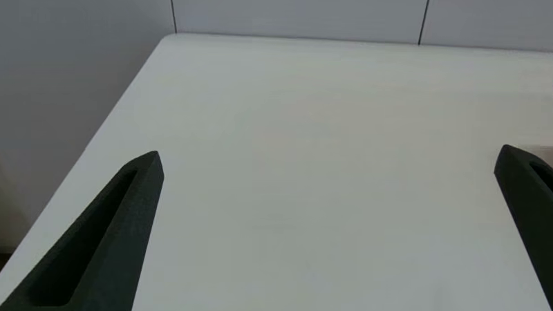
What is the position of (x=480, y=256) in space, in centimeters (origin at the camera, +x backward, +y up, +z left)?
(-37.0, -8.8, -17.7)

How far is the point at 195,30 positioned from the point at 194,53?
81 millimetres

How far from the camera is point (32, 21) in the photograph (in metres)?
0.733

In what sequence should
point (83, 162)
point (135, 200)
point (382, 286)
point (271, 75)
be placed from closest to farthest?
point (135, 200), point (382, 286), point (83, 162), point (271, 75)

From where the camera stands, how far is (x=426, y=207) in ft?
1.362

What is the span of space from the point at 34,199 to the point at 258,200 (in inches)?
30.35

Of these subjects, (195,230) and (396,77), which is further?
(396,77)

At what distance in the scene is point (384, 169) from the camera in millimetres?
459

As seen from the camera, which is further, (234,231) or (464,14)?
(464,14)

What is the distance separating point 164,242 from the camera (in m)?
0.374

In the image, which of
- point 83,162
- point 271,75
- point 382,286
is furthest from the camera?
point 271,75

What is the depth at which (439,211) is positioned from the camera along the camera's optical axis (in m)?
0.412

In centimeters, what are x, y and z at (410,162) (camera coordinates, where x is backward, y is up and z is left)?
(-47.0, -0.7, -14.4)

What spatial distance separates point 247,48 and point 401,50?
0.777 feet

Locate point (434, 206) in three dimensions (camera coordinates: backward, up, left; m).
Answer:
(-0.417, -0.050, -0.152)

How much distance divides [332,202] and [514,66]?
1.434ft

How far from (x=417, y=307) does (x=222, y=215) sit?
0.601 feet

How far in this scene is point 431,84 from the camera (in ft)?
2.003

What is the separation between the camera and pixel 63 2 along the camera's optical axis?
2.331 ft

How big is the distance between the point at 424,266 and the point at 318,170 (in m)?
0.146

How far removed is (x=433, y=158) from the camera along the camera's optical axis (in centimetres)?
47.8

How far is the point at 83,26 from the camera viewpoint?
28.81 inches

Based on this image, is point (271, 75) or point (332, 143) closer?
point (332, 143)
